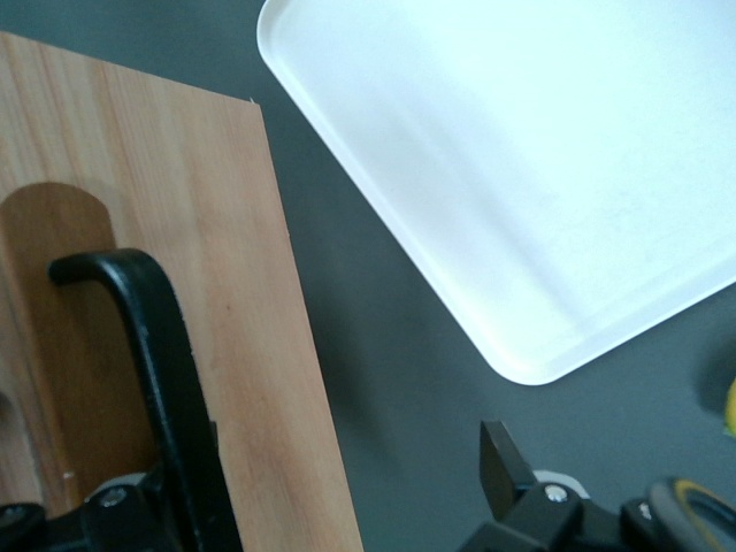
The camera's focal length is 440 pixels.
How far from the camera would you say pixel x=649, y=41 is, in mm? 264 millimetres.
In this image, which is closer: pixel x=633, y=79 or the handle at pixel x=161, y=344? The handle at pixel x=161, y=344.
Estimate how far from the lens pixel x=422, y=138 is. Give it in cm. 33.8 centimetres.
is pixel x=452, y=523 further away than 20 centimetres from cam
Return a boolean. True
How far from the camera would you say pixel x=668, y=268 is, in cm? 27.9 centimetres.
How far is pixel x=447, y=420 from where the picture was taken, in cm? 37.3 centimetres.
